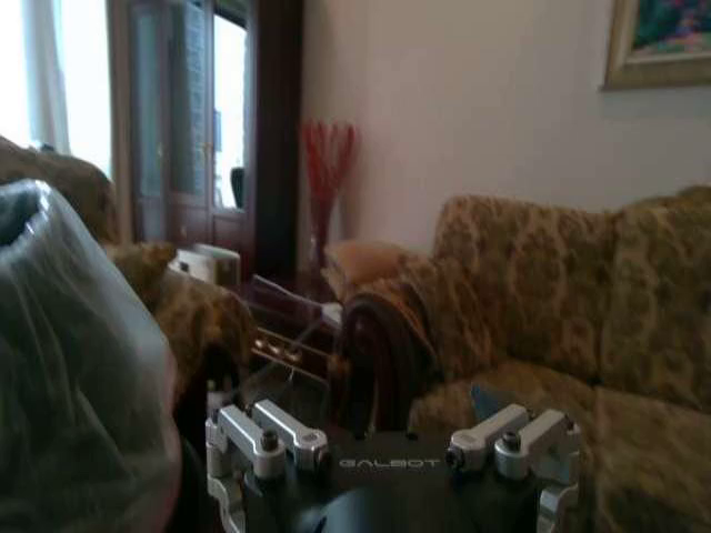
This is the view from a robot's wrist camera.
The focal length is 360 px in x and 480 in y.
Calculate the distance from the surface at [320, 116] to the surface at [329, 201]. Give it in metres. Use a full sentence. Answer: A string stretched from the surface at [320, 116] to the surface at [329, 201] would measure 0.53 m.
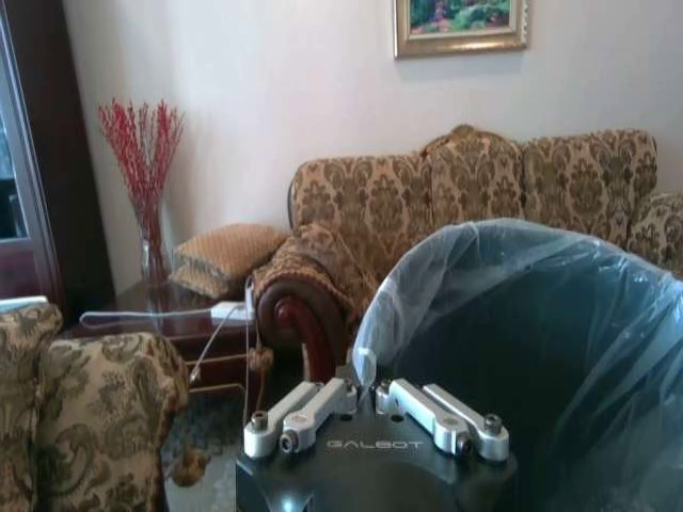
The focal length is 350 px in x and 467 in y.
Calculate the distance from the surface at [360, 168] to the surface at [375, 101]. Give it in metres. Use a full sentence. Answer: A string stretched from the surface at [360, 168] to the surface at [375, 101] would measure 0.43 m.
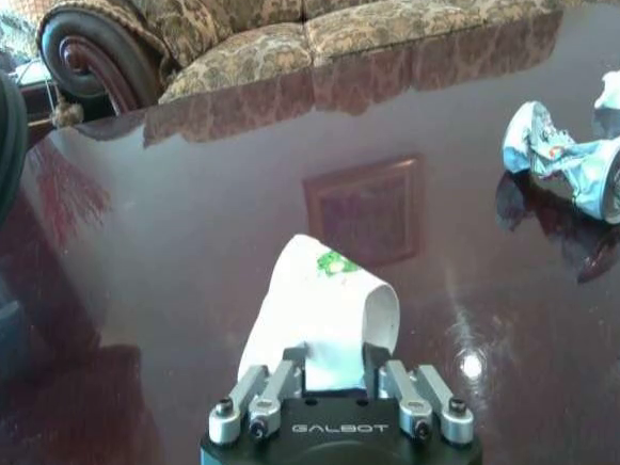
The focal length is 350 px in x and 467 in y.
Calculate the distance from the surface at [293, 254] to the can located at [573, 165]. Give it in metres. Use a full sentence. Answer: A string stretched from the surface at [293, 254] to the can located at [573, 165] would measure 0.27 m.
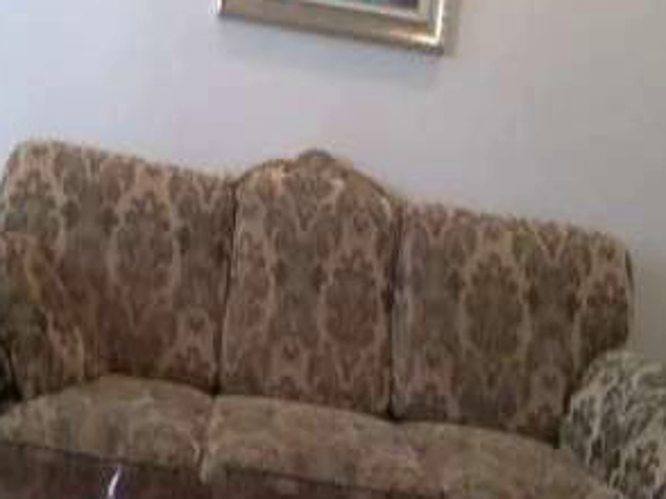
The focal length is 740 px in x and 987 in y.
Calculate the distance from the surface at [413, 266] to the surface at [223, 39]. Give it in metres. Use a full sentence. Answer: A string stretched from the surface at [413, 266] to the surface at [223, 39] would measure 0.92 m.
